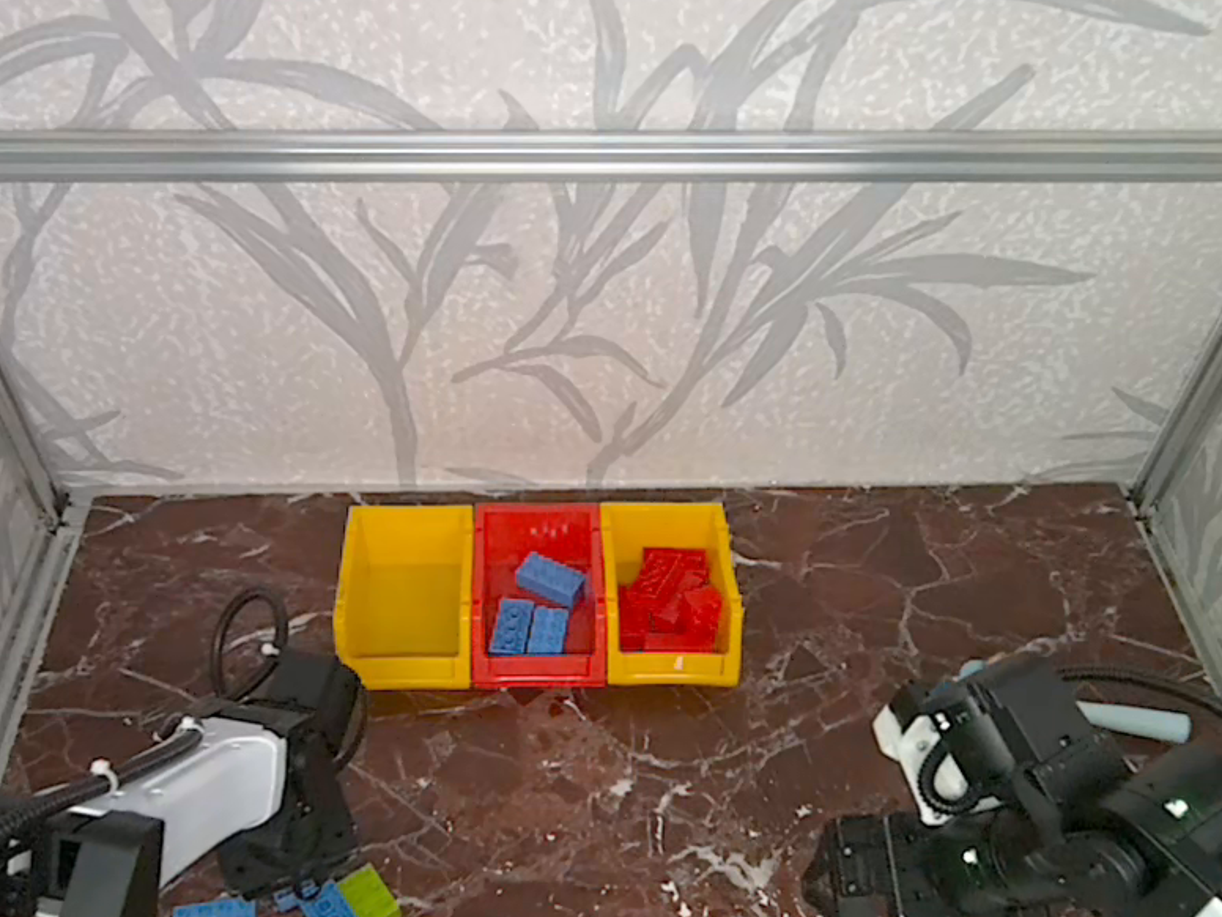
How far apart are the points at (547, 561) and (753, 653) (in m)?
0.22
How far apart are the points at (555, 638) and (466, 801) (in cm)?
18.0
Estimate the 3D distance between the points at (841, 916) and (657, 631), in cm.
45.4
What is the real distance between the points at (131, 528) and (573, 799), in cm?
56.5
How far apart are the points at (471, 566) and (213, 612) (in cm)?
26.9
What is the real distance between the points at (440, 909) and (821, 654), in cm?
43.2
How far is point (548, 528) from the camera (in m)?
1.17
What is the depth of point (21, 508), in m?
1.24
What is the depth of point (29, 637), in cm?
114.0
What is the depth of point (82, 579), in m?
1.17
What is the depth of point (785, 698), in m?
1.07
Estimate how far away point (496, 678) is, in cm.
104.2
